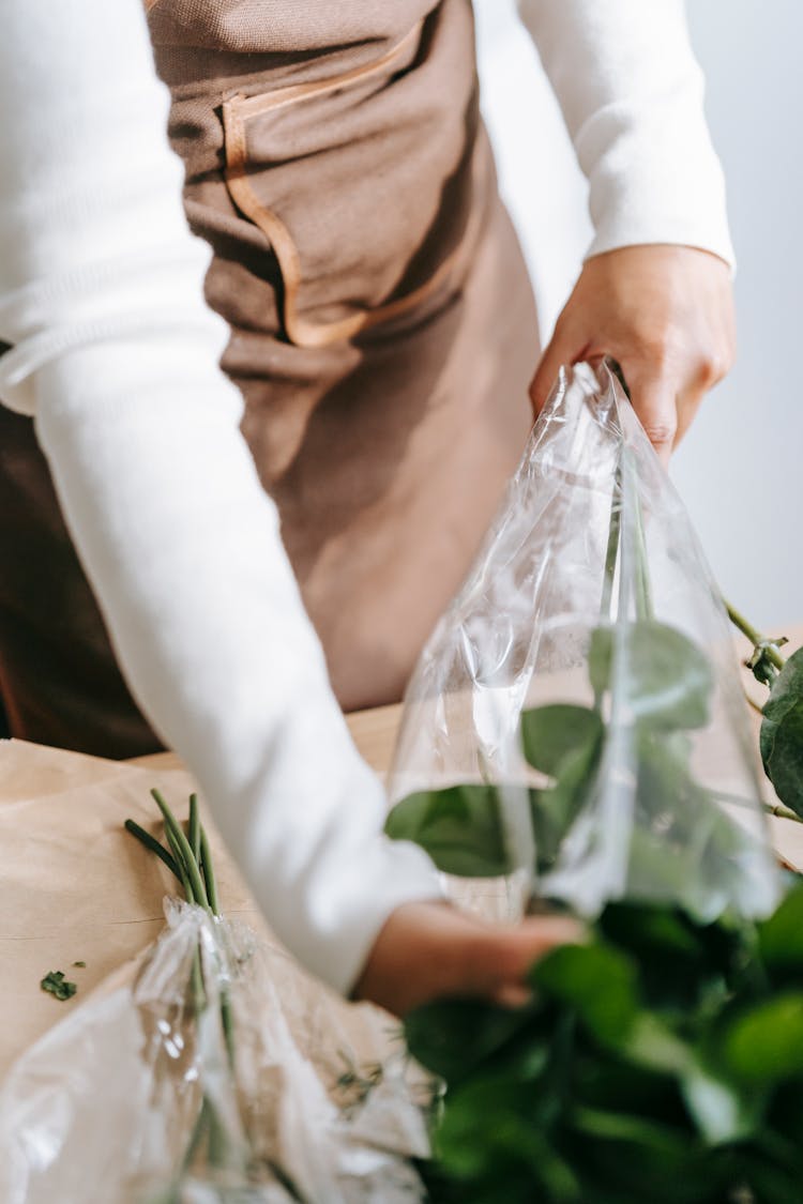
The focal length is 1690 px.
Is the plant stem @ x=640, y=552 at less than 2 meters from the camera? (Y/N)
Y

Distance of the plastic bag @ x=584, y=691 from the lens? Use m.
0.889 meters

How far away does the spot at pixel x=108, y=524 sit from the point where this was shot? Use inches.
34.3 inches

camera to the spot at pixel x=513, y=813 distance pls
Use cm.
82.6 centimeters

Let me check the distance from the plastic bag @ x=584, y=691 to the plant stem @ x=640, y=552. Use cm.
12.2 centimeters

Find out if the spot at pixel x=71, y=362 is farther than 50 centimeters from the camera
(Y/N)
Y

